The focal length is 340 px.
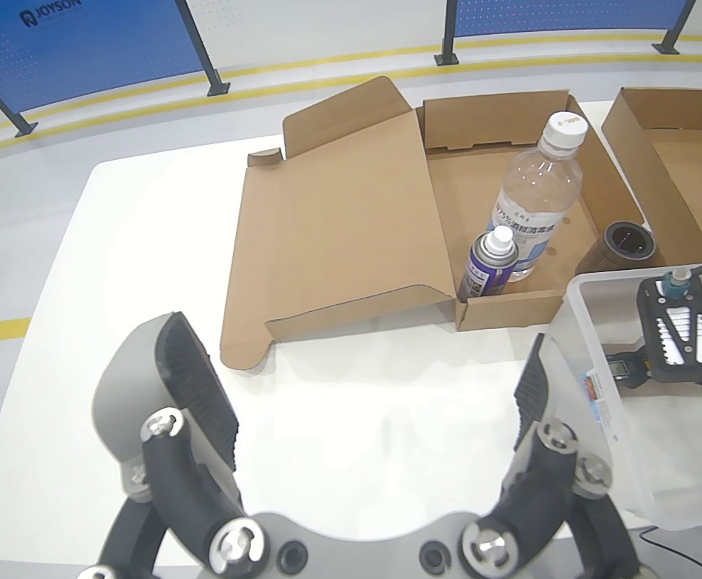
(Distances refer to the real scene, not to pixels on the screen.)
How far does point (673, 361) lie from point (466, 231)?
28.4 centimetres

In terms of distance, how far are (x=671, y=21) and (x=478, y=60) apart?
1279mm

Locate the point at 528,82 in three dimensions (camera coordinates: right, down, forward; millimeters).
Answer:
(1037, -1222, 1997)

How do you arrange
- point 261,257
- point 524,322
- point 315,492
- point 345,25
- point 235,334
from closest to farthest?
point 315,492, point 524,322, point 235,334, point 261,257, point 345,25

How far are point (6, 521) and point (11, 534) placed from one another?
16 millimetres

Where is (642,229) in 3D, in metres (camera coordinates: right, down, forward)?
(0.302, -0.064, 0.335)

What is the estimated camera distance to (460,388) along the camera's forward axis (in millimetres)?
344

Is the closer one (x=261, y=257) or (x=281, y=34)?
(x=261, y=257)

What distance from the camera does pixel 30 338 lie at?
446mm

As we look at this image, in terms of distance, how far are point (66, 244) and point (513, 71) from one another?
2.435 m

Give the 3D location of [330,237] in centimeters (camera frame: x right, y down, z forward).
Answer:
(-2.6, -6.3, 42.8)

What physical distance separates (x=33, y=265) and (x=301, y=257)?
1.978 meters

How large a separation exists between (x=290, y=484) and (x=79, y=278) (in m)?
0.426

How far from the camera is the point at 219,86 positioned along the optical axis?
2319 millimetres

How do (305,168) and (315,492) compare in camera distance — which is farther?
(305,168)

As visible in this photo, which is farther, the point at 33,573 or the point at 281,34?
the point at 281,34

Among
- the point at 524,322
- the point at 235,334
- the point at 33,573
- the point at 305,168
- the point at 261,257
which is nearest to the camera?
the point at 524,322

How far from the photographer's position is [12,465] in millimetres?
357

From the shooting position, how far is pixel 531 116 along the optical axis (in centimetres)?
48.5

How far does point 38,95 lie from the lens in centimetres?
233.2

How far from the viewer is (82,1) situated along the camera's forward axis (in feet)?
6.217

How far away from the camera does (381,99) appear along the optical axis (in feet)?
1.591

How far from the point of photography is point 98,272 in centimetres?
49.0
